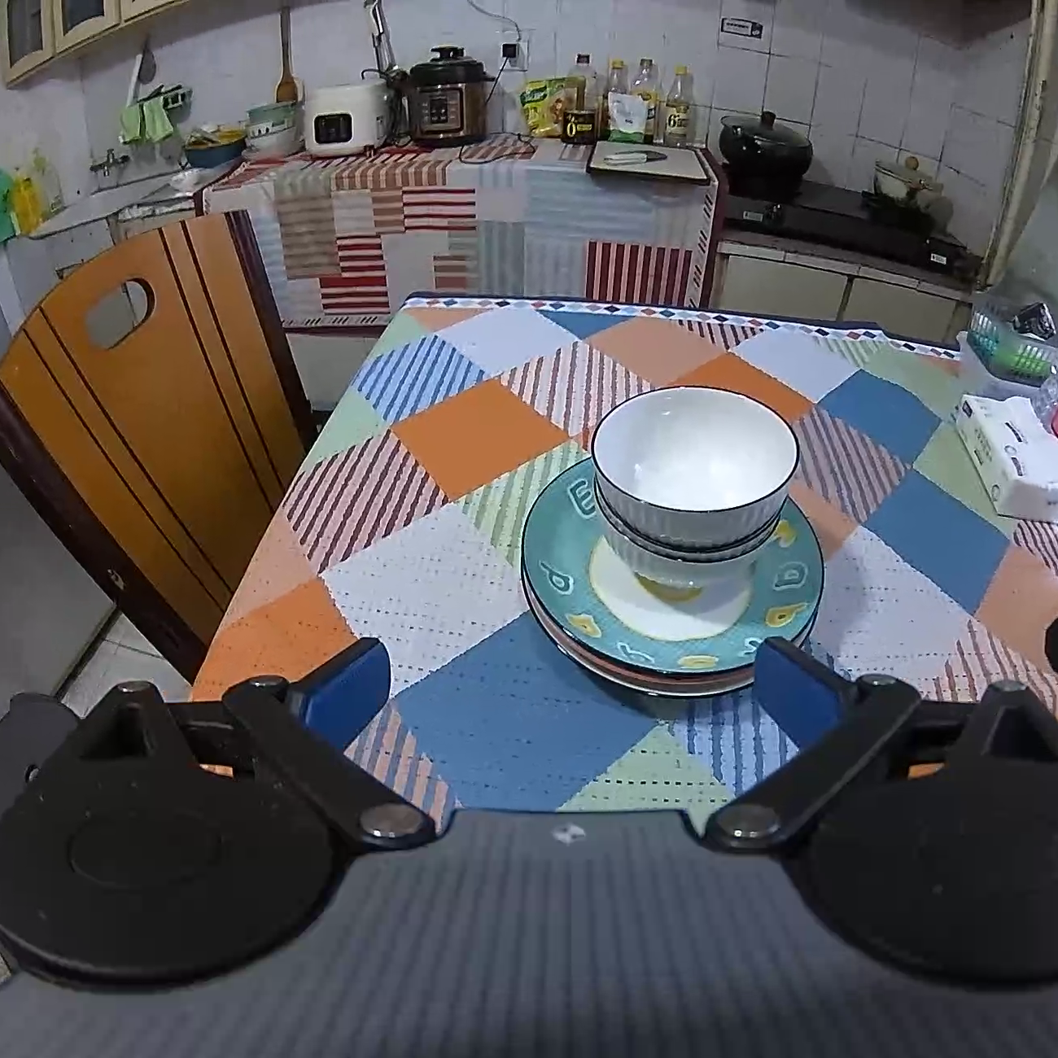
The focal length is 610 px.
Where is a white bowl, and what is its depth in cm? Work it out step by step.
Location: (696, 468)
Endpoints: (595, 468), (796, 468)
Size in pixels = 796 - 595 = 201 px
Actual size ≈ 11.3 cm
Depth = focal length × actual size / size in pixels = 610 × 11.3 / 201 = 34.3 cm
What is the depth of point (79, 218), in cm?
133.8
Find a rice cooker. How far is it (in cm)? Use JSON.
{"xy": [347, 119], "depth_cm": 127.6}
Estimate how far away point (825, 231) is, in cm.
130.1
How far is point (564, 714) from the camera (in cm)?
35.0
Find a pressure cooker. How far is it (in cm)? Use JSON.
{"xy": [447, 86], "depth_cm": 125.5}
